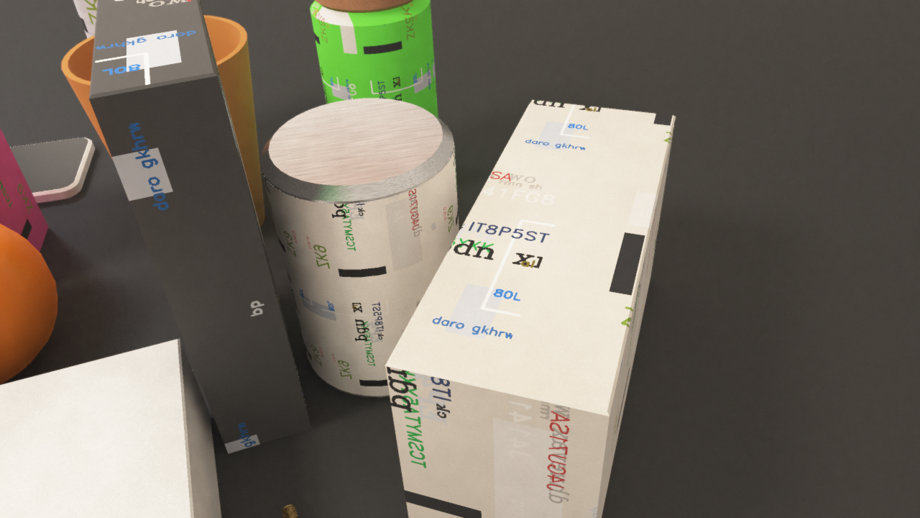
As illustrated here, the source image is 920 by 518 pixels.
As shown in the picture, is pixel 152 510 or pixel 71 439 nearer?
pixel 152 510

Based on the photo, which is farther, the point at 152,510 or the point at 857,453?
the point at 857,453

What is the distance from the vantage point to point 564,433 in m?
0.203

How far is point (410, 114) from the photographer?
0.292m

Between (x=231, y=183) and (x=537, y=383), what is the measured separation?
0.373 feet

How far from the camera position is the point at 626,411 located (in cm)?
31.0

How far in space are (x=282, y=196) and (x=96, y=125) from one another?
15.3 cm

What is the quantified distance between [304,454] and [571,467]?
132 mm

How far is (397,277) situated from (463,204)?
16.4 cm

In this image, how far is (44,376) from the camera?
27.4cm

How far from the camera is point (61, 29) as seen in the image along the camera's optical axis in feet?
2.258

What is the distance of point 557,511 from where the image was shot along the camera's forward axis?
228mm

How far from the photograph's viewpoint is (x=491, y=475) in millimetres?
227

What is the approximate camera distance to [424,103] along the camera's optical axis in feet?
1.319

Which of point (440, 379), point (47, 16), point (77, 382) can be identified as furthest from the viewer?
point (47, 16)

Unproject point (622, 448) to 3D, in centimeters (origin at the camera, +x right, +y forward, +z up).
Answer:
(6.6, 29.5, -7.6)

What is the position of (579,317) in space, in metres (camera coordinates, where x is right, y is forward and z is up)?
(0.036, 0.222, -0.018)
